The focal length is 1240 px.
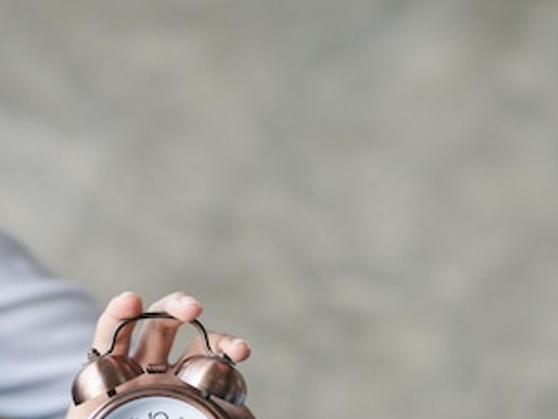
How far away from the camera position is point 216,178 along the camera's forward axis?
2229 mm

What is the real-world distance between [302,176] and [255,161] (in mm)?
90

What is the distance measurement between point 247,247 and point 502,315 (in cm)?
49

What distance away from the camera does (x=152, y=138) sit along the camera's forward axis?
2220 mm

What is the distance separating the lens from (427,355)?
7.39ft

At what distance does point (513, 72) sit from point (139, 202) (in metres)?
0.73

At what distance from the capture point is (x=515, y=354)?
2264mm

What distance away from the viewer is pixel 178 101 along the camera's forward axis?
2.23m

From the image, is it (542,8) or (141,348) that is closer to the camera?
(141,348)

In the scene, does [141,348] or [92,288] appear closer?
[141,348]

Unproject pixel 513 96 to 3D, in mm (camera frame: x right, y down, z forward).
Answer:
(434, -210, 2296)

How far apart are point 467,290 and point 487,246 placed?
90 millimetres

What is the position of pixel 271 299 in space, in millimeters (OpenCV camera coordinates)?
(-13, 162, 2229)

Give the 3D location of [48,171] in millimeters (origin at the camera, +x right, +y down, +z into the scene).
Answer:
(-407, -67, 2203)

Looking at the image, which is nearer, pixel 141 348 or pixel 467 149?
pixel 141 348

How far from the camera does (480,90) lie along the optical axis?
2.29 m

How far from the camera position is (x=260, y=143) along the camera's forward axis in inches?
88.2

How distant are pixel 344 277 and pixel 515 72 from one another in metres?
0.50

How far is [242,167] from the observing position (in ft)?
7.34

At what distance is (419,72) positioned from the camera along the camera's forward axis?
2275mm

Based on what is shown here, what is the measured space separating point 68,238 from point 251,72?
0.44 meters
